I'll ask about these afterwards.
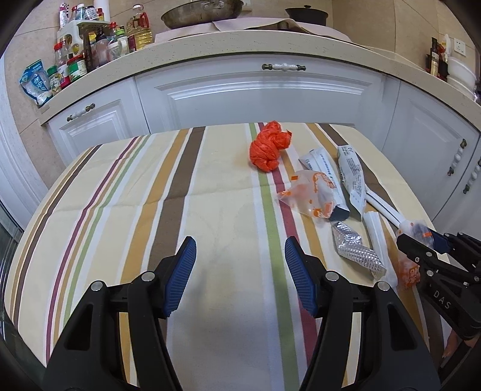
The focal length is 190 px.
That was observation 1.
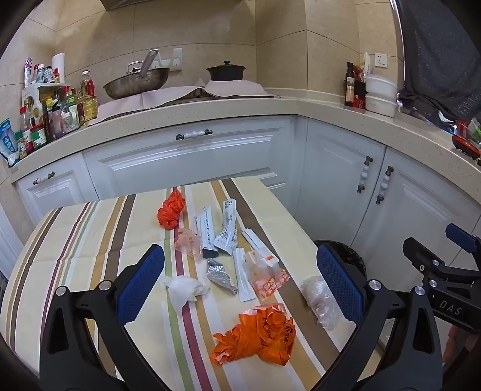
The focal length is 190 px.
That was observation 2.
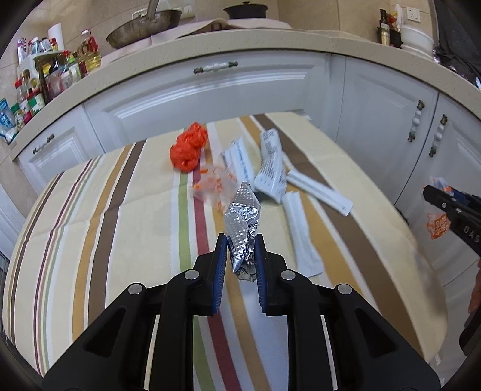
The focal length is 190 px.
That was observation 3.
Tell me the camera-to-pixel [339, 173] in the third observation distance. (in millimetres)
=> Roughly 233 millimeters
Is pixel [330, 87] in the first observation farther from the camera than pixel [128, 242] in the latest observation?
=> Yep
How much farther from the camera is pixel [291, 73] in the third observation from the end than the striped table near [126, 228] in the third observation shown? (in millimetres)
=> 212 millimeters
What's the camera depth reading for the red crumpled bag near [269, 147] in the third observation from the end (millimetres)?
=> Roughly 247 millimeters
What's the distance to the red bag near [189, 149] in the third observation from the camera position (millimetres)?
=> Roughly 258 millimeters
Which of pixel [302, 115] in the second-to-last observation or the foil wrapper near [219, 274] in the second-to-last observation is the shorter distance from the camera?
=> The foil wrapper near [219, 274] in the second-to-last observation
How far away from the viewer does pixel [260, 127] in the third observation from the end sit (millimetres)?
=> Roughly 375 millimeters
